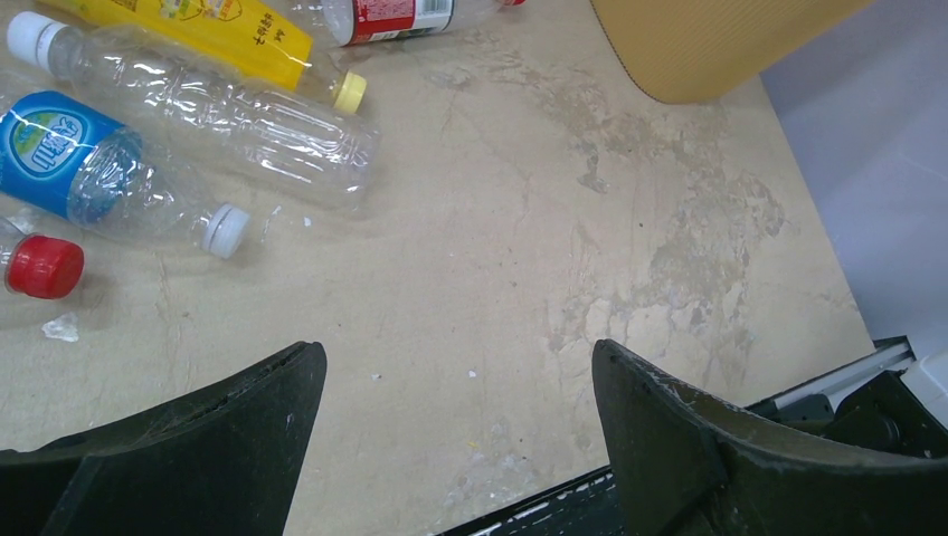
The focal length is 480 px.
Input: So in this frame, is the gripper off to the right or the left of the red cap @ x=45, y=266?
Options: right | left
Output: right
Input: to line up with the blue-labelled bottle, should the gripper go left or right?
Options: left | right
Output: left
Input: Assuming the blue-labelled bottle stays put, should the red cap @ x=45, y=266 be carried down or up in the picture to reach it?
Options: up | down
Output: up
